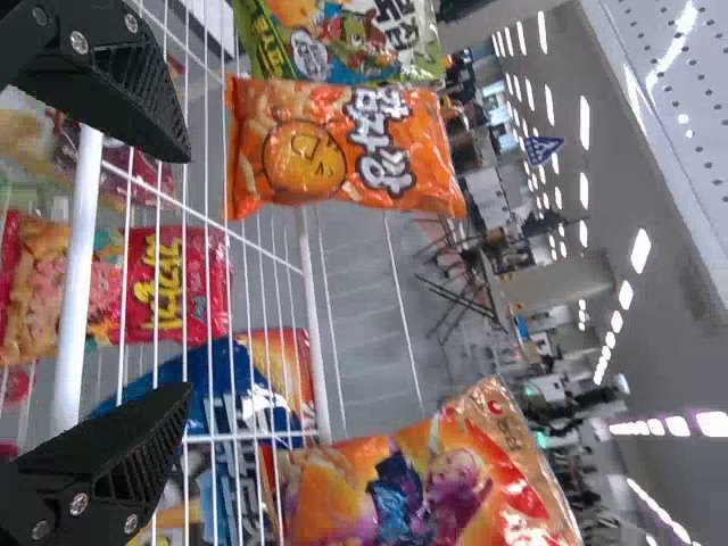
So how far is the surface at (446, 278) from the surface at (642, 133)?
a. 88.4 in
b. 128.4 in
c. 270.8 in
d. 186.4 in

d

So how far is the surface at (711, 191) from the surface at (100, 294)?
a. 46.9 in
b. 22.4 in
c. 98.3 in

b

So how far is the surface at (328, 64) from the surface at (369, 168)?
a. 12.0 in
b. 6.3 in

b

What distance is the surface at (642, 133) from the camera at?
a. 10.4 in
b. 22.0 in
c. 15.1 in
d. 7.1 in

c

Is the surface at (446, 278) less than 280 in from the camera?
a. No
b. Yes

b

